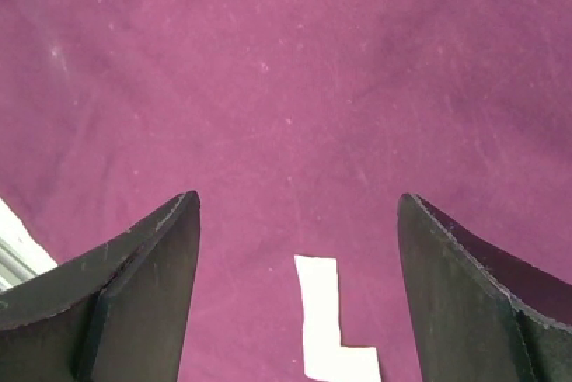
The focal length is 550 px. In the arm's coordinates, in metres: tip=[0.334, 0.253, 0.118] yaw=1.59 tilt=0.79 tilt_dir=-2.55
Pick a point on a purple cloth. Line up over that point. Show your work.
Purple cloth: at (474, 11)
Spot straight below the gripper: (415, 134)
Error right in the picture ≈ 0.022 m
Error up in the picture ≈ 0.052 m
Picture right, in the arm's axes = (cos(yaw), sin(yaw)) = (cos(1.59), sin(1.59)) = (-0.019, 1.000)
Picture up, in the arm's axes = (-sin(yaw), cos(yaw)) = (-1.000, -0.019)
Move = error right · picture right + error up · picture up = 0.022 · (-0.019, 1.000) + 0.052 · (-1.000, -0.019) = (-0.052, 0.021) m
Goal = tip + move = (0.334, 0.253) + (-0.052, 0.021) = (0.282, 0.274) m
Distance to move = √((-0.052)² + 0.021²) = 0.056 m
Already lined up (within 0.02 m)? 0.056 ≥ 0.02, so no
